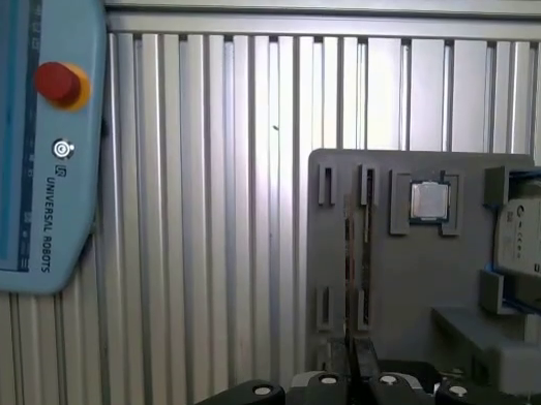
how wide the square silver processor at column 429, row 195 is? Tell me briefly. Something like 1.3 in.
